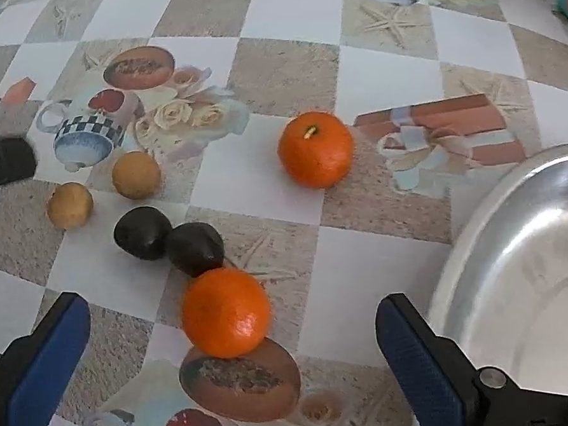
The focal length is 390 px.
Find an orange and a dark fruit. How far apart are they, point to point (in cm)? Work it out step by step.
Orange: at (226, 309), depth ≈ 14.1 cm
Dark fruit: at (194, 246), depth ≈ 16.5 cm
Gap in the image plane ≈ 2.5 cm
Depth gap = 16.5 - 14.1 = 2.4 cm
Distance = √(gap in the image plane² + depth gap²) = √(2.5² + 2.4²) = 3.5 cm
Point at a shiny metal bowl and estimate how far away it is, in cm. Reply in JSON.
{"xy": [540, 294], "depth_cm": 14.3}
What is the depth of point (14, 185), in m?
0.226
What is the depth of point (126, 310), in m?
0.178
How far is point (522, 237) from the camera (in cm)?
15.4
